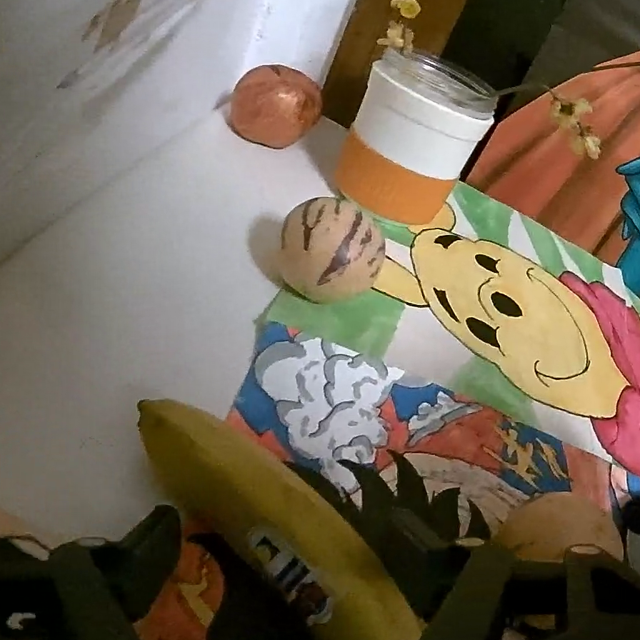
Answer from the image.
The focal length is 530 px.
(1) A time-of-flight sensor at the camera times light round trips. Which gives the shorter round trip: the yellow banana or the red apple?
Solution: the yellow banana
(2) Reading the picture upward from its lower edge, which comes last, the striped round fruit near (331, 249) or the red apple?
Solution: the red apple
